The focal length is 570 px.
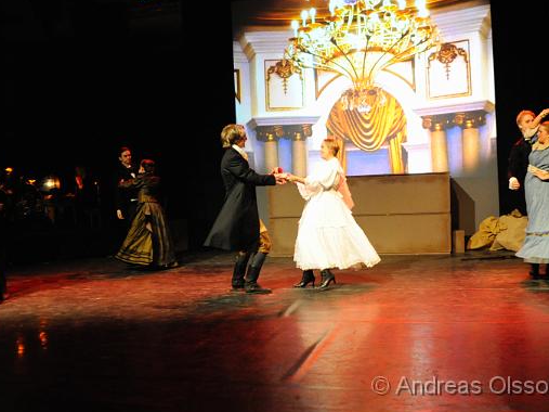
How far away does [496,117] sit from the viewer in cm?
821

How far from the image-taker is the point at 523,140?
18.1 feet

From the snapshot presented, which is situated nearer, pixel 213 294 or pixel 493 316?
pixel 493 316

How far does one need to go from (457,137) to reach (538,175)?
3.34m

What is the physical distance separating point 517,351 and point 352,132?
5949mm

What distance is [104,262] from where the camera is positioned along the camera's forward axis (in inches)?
329

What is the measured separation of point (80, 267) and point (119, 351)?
16.1 feet

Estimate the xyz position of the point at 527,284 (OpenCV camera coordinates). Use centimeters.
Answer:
(226, 70, 497)

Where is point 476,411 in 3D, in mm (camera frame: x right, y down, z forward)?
(764, 774, 2115)

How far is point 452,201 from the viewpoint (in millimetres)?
8511

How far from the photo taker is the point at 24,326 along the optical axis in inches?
164

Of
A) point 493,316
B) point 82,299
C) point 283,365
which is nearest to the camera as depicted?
point 283,365

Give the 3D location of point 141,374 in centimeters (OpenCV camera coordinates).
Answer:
(-66, 83, 285)

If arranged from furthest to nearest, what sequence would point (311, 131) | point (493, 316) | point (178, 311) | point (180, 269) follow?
point (311, 131), point (180, 269), point (178, 311), point (493, 316)

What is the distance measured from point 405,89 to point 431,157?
1079mm

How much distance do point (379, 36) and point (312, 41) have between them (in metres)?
1.03

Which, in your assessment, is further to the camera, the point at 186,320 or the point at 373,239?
the point at 373,239

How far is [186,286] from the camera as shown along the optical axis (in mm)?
5786

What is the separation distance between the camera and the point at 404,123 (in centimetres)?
832

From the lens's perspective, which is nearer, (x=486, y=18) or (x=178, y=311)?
(x=178, y=311)

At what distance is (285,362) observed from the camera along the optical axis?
2906 millimetres

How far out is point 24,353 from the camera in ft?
11.1

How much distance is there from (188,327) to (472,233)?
589 centimetres
